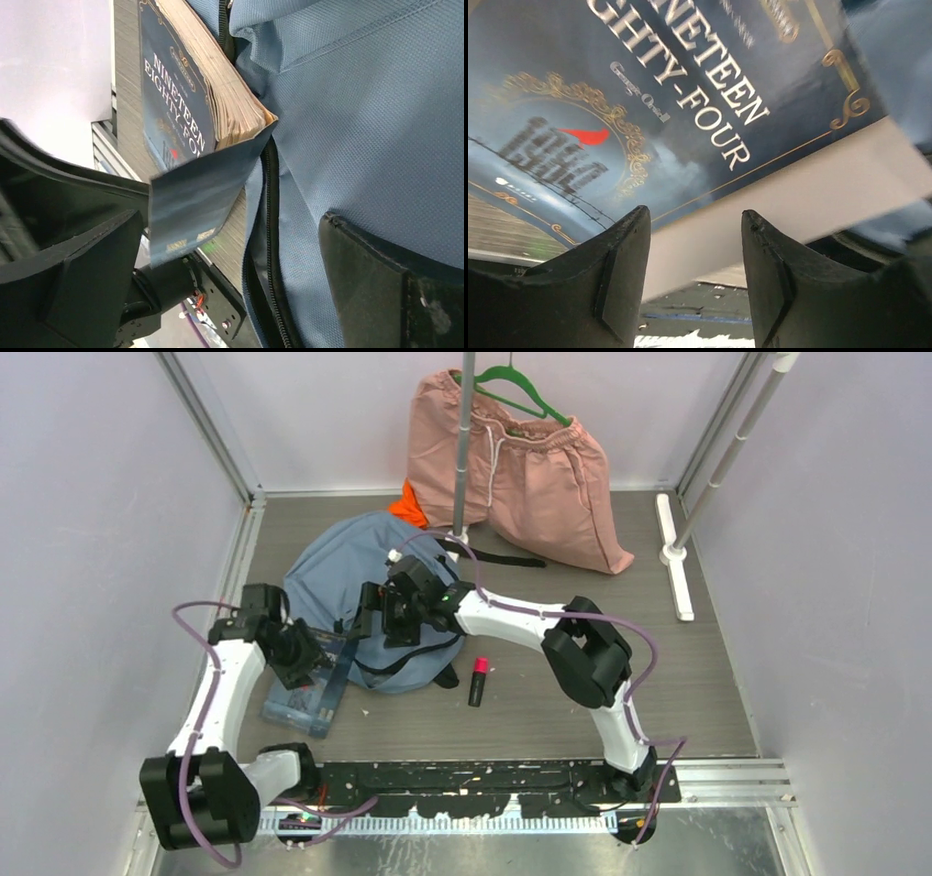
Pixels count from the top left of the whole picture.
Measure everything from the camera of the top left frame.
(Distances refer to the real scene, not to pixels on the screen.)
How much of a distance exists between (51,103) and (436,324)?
0.551m

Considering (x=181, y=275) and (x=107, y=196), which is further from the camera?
(x=181, y=275)

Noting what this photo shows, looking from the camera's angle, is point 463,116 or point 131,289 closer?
point 463,116

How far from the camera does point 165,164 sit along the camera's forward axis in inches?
13.13

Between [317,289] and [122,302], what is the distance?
0.096 meters

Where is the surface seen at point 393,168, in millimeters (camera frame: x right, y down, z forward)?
(68, -3, 130)

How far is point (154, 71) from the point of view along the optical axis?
0.252m

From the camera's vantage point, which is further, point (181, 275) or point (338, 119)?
point (181, 275)

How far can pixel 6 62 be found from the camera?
41.3 cm

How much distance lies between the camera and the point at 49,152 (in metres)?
0.533

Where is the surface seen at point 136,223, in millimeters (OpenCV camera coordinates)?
(-43, 22, 142)

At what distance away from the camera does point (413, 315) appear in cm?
7.0

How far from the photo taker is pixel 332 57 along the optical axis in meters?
0.143

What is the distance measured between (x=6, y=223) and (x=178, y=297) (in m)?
0.253

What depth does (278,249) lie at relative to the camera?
7.26 inches

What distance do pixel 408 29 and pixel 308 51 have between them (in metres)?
0.048

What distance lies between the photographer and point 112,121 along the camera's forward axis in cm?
53.1
